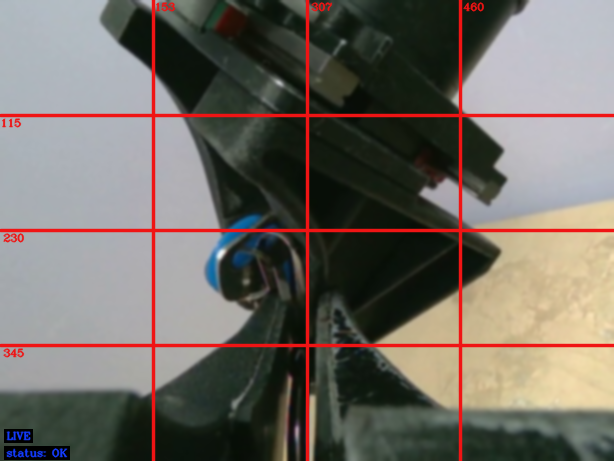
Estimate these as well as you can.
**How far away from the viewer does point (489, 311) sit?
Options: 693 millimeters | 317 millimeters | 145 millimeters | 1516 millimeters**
693 millimeters

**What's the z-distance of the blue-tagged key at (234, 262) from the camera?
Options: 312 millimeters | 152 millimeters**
152 millimeters

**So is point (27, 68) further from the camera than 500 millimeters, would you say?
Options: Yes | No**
Yes

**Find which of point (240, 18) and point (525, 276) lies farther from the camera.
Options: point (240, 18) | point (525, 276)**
point (525, 276)

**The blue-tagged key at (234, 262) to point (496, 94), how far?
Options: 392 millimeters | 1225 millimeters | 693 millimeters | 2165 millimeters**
693 millimeters

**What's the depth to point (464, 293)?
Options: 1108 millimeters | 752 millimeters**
752 millimeters

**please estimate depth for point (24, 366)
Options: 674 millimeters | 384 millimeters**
674 millimeters

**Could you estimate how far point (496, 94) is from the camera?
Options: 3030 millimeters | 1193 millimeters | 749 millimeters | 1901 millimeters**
749 millimeters

